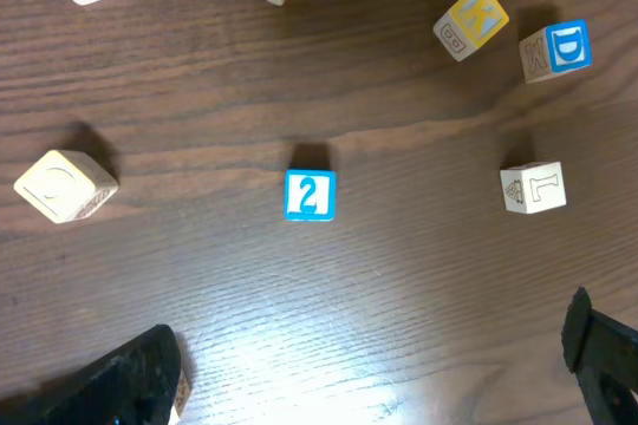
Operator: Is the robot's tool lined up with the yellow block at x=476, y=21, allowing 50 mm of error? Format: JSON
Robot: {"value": false}
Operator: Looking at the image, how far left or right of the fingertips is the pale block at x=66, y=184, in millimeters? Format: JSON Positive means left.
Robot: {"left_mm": 161}
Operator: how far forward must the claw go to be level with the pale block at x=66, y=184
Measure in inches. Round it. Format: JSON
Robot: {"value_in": 5}
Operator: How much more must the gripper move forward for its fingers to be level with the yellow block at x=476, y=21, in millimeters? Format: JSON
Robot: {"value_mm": 192}
